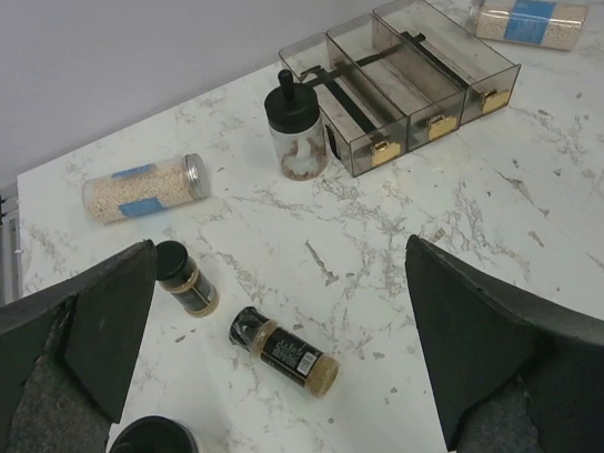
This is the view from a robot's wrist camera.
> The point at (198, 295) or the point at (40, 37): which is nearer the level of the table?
The point at (198, 295).
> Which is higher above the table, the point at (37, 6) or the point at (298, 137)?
The point at (37, 6).
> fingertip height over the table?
About 0.311 meters.
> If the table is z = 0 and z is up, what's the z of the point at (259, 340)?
About 0.037 meters.
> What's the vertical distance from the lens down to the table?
About 0.440 meters.
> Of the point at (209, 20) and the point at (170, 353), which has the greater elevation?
The point at (209, 20).
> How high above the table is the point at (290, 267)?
About 0.000 meters.
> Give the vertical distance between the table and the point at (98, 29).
About 0.155 meters.
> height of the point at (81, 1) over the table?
About 0.195 meters.
